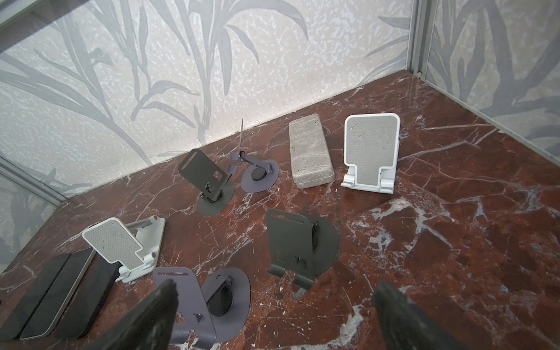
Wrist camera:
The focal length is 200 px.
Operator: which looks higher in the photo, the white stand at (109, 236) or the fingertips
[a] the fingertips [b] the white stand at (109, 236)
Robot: [b]
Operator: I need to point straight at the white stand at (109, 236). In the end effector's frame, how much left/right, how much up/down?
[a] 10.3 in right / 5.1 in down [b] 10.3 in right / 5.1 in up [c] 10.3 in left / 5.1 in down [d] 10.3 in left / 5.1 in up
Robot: [c]
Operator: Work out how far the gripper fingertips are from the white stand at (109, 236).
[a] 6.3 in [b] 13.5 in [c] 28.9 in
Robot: [b]
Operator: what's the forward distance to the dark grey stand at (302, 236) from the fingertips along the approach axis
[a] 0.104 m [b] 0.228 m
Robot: [a]
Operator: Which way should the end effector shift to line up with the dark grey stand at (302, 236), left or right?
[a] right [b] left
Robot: [a]
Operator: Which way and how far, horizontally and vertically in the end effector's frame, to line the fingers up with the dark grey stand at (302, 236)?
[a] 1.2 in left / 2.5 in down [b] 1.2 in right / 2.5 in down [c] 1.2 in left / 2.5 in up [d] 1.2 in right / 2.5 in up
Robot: [b]
